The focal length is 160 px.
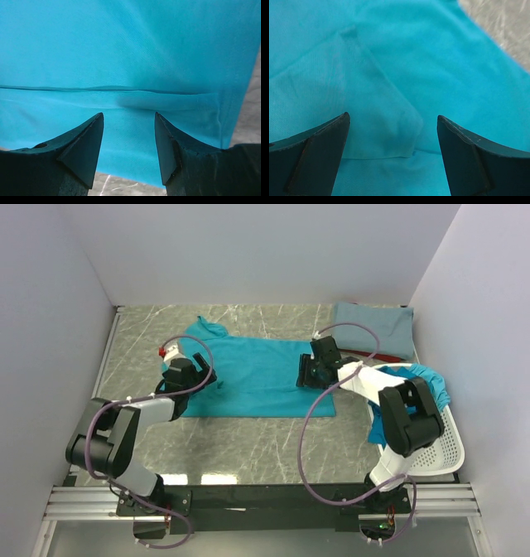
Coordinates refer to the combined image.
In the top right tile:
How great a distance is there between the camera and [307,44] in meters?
0.154

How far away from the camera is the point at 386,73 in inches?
7.55

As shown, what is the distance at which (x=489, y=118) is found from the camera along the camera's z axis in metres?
0.279

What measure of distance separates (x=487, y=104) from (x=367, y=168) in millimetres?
226

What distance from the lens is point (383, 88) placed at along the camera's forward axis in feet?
0.613

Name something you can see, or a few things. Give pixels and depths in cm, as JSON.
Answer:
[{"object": "folded sleeve", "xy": [378, 122], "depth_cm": 17.8}]

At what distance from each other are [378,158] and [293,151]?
0.116 meters

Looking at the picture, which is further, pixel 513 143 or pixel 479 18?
pixel 513 143

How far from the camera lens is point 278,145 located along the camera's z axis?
74 millimetres

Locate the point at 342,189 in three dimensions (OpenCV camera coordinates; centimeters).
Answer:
(-5.6, 8.8, 15.5)

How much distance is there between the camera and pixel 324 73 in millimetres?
159

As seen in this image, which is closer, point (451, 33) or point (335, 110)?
point (335, 110)

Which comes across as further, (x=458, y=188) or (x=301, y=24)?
(x=301, y=24)

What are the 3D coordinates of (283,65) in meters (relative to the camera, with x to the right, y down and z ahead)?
(-0.106, -0.031, 0.145)

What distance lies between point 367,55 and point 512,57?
0.308 metres

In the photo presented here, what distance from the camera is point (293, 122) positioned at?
0.144m

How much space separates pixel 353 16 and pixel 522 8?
38.5cm

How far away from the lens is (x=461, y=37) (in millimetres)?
255
